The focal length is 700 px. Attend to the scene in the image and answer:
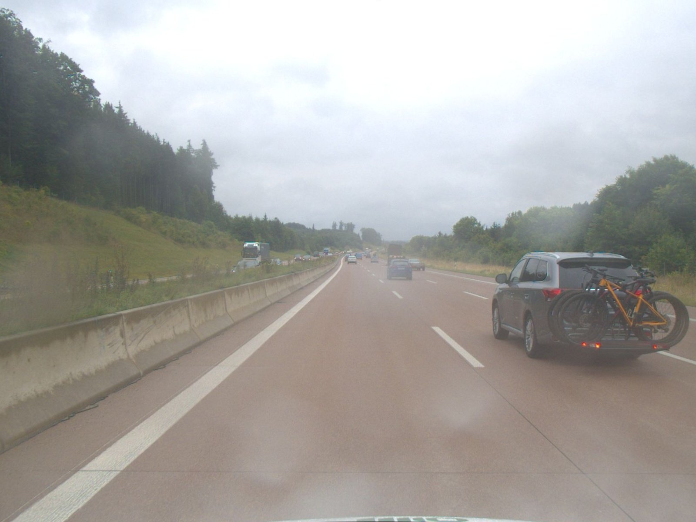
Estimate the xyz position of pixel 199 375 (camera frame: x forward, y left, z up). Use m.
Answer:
(9.35, 1.96, -1.43)

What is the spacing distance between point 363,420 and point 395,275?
43328 mm

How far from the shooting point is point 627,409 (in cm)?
732

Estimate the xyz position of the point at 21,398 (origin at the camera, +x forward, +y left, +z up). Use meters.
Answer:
(6.16, 2.80, -1.13)

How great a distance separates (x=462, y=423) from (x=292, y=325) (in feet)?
32.0

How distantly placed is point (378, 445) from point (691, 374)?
5.54 metres

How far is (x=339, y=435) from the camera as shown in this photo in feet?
20.3

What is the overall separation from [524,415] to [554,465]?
5.53ft

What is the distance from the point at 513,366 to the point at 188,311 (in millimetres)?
5708

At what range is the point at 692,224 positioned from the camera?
69864 mm

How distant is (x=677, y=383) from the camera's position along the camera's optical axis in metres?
8.50

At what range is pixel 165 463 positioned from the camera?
5333 mm

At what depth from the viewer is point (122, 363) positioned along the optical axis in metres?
8.61

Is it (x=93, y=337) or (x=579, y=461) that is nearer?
(x=579, y=461)

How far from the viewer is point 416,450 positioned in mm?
5627

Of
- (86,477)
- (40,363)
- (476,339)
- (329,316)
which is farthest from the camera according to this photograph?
(329,316)

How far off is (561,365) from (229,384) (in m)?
4.47

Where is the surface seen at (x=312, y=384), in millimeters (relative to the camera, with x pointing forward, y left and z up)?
(8661, 427, -1449)

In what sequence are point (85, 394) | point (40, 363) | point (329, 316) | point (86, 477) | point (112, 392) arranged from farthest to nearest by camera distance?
1. point (329, 316)
2. point (112, 392)
3. point (85, 394)
4. point (40, 363)
5. point (86, 477)

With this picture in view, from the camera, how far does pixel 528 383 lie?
8.76 m

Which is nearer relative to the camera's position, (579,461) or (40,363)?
(579,461)

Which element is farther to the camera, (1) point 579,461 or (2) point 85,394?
(2) point 85,394

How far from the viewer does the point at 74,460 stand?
542cm
